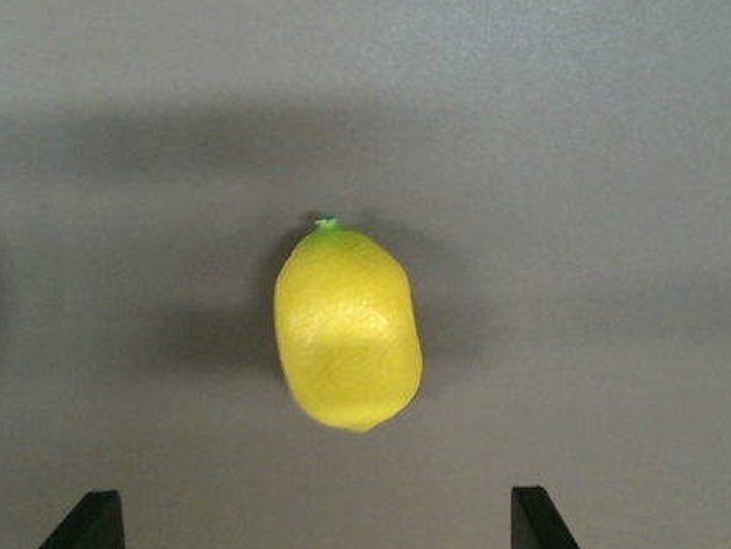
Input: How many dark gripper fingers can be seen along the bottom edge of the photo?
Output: Two
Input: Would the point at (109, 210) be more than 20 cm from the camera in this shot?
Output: Yes
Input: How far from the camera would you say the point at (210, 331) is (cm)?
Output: 32.0 cm
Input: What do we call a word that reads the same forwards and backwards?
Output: A palindrome
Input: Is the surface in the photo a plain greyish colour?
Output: Yes, it is
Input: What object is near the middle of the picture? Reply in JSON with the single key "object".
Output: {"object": "lemon"}
